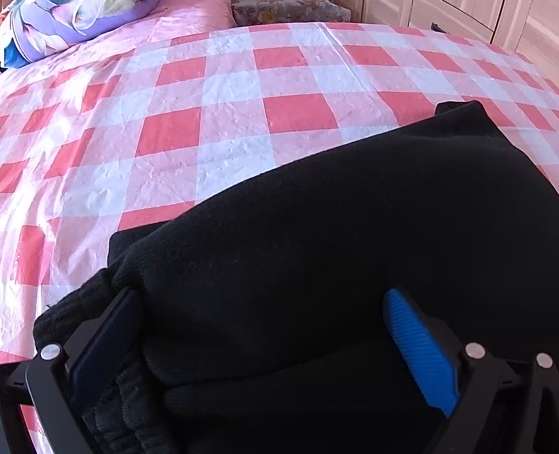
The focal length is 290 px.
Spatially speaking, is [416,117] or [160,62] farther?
[160,62]

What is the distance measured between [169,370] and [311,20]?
143.6 cm

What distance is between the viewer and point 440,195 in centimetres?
11.4

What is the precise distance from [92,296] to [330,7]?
1.43m

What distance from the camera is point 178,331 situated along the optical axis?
0.10 metres

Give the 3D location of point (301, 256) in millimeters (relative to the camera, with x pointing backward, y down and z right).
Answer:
(-102, 10, 8)

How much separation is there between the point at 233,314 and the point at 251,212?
37 millimetres

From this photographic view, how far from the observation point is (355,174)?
113mm

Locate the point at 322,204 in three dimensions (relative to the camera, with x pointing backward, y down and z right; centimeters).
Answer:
(-10.8, -0.8, 1.6)

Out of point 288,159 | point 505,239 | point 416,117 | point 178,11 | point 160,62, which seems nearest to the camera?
point 505,239

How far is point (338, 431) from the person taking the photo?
86 mm

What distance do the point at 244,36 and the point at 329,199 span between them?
13.16 inches

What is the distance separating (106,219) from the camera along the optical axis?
0.18 m

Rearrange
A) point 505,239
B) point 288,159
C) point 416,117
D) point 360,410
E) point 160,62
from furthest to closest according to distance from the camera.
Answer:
point 160,62 > point 416,117 > point 288,159 > point 505,239 > point 360,410

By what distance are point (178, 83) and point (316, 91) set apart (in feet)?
0.48

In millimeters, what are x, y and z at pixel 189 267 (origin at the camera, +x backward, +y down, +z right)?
(-99, 15, -32)

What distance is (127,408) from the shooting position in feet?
0.27

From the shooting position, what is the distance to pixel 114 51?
1.933ft

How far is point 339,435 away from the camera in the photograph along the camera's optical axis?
0.09 m

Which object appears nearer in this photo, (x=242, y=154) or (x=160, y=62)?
(x=242, y=154)

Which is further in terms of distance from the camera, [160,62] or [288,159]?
[160,62]

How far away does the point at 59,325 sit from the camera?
0.09 metres

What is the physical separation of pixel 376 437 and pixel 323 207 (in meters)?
0.09
